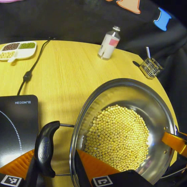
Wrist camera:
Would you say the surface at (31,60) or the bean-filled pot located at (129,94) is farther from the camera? The surface at (31,60), I'd say.
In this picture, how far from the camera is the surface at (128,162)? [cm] The camera is 18.2 centimetres from the surface at (128,162).
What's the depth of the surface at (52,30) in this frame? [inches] Looks like 17.3 inches.
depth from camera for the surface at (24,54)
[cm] 32.7 centimetres, roughly.
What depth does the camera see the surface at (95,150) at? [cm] It's 17.2 centimetres away.
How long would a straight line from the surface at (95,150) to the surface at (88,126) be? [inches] I'd say 2.1 inches.
